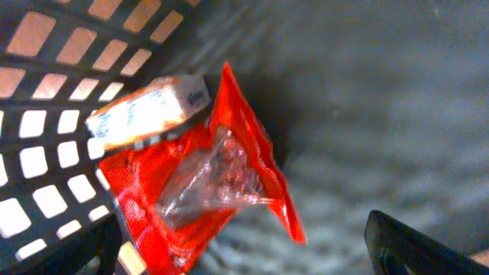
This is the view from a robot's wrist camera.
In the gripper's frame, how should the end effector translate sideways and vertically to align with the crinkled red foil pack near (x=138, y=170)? The gripper should go 7.9 cm to the left and 3.2 cm down.
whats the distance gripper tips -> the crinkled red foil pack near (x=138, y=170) The gap is 12.1 cm.
